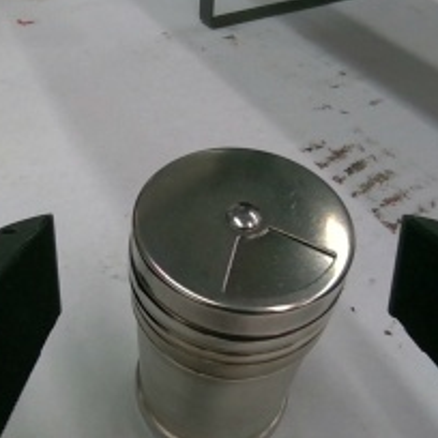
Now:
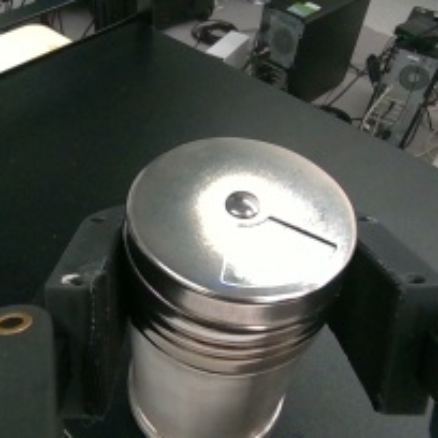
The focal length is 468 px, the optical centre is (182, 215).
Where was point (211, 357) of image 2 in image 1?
moved
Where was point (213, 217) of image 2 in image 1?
moved
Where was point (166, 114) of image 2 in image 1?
out of view
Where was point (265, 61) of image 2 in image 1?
out of view
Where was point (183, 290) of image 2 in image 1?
moved
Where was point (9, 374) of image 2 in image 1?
on the gripper
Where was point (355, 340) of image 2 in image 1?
on the gripper
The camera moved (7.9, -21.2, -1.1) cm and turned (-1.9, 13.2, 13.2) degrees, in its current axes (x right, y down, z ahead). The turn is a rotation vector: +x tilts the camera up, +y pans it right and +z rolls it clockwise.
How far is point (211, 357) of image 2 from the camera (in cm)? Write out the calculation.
Same point in image 1: it moved, so can't triangulate
Depth ≈ 6.8 cm
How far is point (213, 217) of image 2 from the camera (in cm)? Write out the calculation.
Same point in image 1: it moved, so can't triangulate
Depth ≈ 6.8 cm
